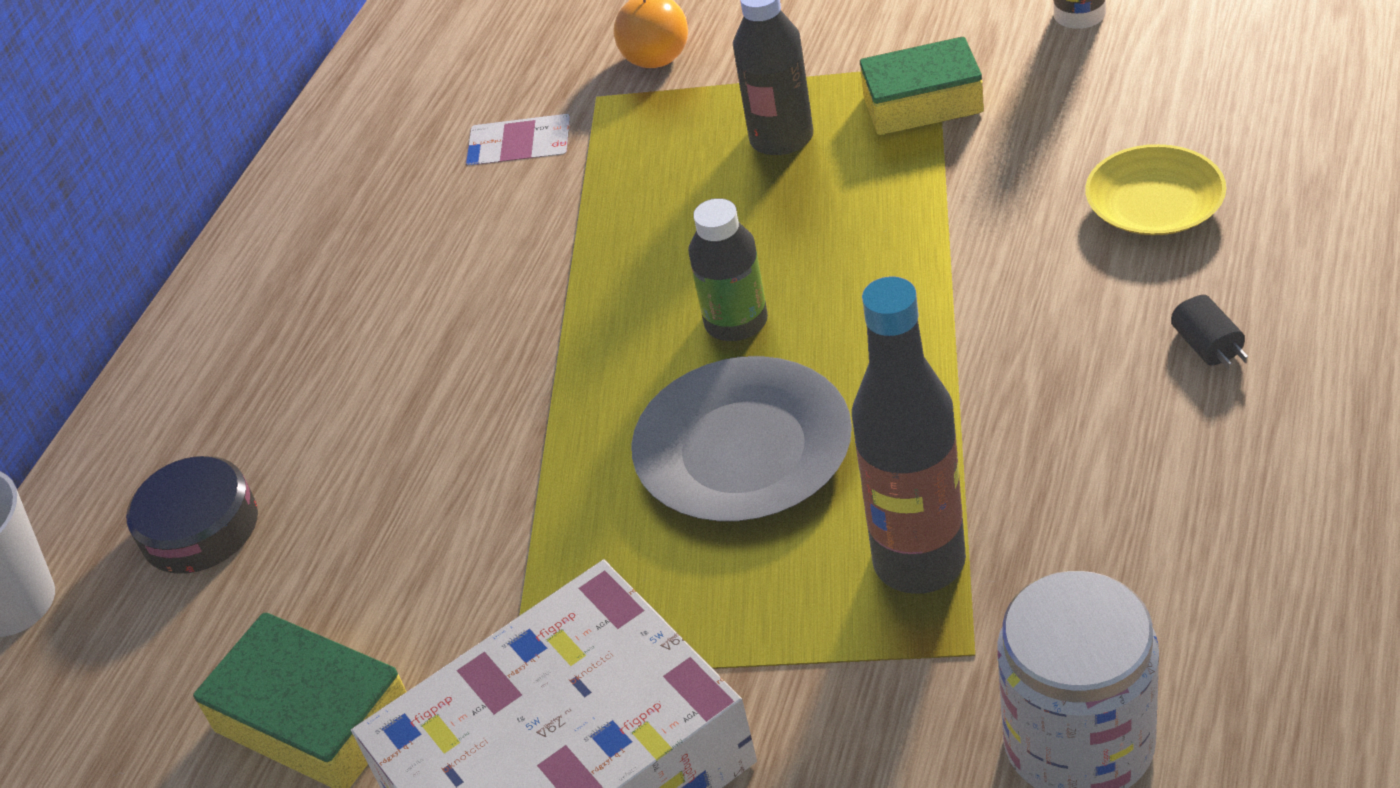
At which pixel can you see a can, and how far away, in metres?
(192, 514), 1.275 metres

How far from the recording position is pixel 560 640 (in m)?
1.108

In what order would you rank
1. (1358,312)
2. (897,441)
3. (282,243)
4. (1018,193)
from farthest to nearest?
1. (282,243)
2. (1018,193)
3. (1358,312)
4. (897,441)

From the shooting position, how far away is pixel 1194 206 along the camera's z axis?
4.524 ft

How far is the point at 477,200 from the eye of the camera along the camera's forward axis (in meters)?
1.524

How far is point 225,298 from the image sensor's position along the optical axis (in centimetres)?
148.7

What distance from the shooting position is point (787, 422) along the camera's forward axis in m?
1.289

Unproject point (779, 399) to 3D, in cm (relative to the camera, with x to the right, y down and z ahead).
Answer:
(5.6, 0.4, 130.2)

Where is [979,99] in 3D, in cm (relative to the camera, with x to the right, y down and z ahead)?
(22.4, -23.6, 148.6)

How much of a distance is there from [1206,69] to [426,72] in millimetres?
675

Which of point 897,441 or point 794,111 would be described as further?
point 794,111

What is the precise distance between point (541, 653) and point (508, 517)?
7.45 inches

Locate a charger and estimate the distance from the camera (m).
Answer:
(1209, 331), 1.259 m

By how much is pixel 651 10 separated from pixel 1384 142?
23.58 inches

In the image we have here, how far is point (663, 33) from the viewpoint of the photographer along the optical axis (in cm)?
157.4

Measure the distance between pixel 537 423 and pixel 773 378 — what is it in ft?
0.568

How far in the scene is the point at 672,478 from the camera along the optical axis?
126.0cm

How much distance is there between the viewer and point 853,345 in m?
1.337

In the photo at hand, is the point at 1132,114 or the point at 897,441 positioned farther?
the point at 1132,114
